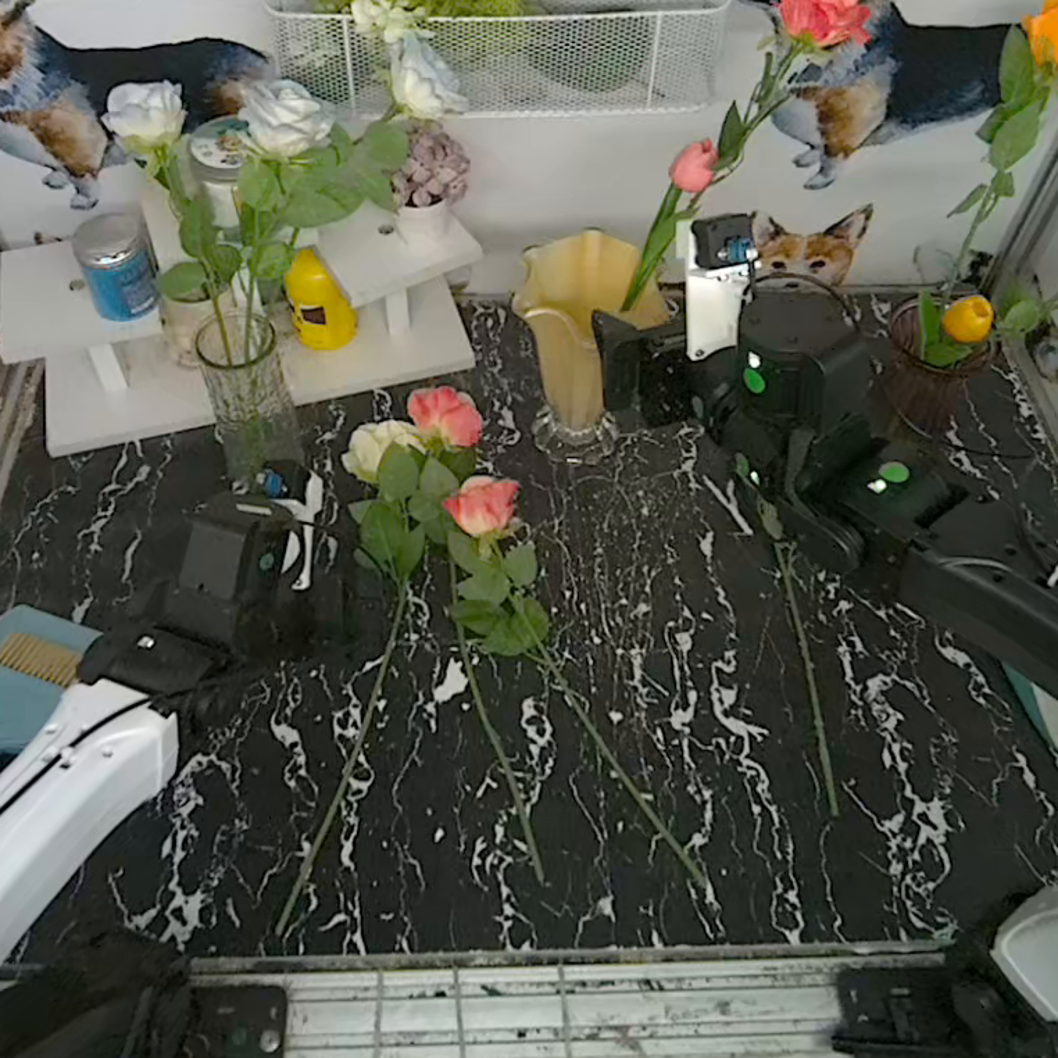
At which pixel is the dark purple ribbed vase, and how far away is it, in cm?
(935, 360), 90.0 cm
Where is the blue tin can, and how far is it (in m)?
(114, 250), 0.953 m
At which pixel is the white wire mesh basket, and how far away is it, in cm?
(600, 28), 86.3 cm
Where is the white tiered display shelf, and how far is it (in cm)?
(364, 296), 103.2 cm
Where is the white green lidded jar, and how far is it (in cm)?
(214, 146), 92.1 cm
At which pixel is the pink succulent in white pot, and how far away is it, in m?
(435, 174), 0.996 m
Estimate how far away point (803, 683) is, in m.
0.930
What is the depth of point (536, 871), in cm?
82.6
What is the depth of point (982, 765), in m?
0.882
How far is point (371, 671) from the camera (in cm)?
94.1
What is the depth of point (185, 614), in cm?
64.6
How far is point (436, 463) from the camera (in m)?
1.052
